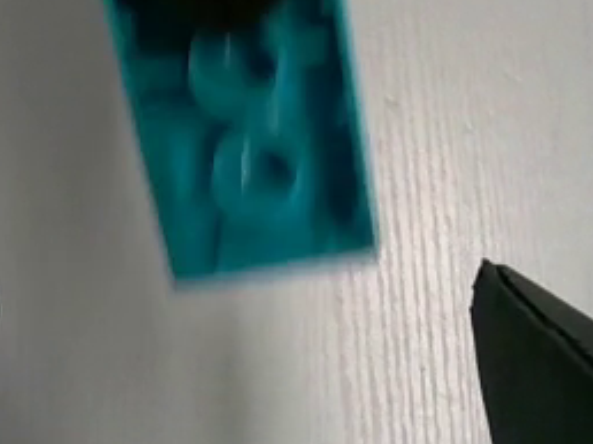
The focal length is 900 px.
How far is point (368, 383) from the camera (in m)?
0.309
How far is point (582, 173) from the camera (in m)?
0.322
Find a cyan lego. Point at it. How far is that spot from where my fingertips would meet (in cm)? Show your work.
Where the fingertips would meet: pixel (231, 284), depth ≈ 14.9 cm
Cyan lego: pixel (251, 136), depth ≈ 12.5 cm
Forward = object depth − fingertip depth = 12.5 − 14.9 = -2.4 cm
Right of the fingertips ≈ 0.4 cm
Down from the fingertips ≈ -2.3 cm
Distance = √(forward² + right² + down²) = √((-2.4)² + 0.4² + (-2.3)²) = 3.3 cm
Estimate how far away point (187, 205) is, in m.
0.129
